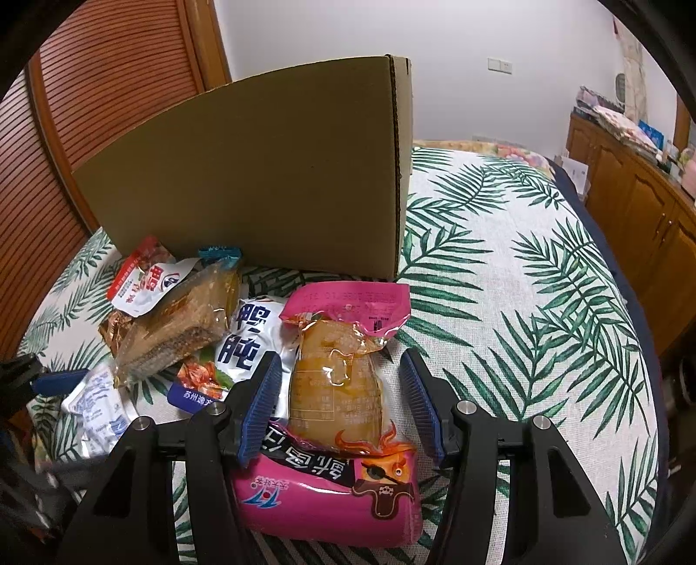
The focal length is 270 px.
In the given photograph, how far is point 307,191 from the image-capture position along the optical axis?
124mm

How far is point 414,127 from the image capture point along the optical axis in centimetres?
161.1

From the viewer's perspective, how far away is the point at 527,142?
4.554 feet

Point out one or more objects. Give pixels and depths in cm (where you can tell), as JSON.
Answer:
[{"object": "cloth", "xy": [521, 282], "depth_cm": 14.6}, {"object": "tall cardboard box", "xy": [261, 174], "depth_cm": 12.0}, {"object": "white-blue pouch", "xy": [248, 338], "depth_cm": 12.4}, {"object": "slatted wooden door", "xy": [86, 87]}]

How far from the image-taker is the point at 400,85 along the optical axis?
87 millimetres

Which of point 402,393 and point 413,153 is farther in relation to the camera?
point 413,153

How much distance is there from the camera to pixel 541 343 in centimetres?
11.6

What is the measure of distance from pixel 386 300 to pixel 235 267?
9.3 centimetres

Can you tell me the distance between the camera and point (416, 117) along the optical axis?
60.99 inches

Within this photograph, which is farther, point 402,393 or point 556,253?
point 556,253

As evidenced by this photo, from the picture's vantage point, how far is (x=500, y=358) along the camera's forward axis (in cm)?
11.7

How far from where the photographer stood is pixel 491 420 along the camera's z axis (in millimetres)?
66

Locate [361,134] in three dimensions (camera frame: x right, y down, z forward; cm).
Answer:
(0.8, -6.2, 9.6)

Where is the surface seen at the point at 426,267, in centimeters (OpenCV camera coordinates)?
(5.5, -1.3, 16.5)

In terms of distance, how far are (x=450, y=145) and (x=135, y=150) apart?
3.643 feet

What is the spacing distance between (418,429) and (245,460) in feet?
0.198

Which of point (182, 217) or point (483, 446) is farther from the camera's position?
point (182, 217)

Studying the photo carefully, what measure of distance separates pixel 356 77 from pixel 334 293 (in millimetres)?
91
